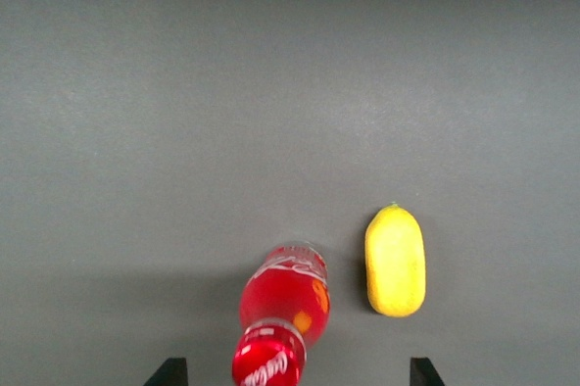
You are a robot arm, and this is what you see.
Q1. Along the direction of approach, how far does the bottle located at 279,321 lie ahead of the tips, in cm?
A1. 0.7 centimetres

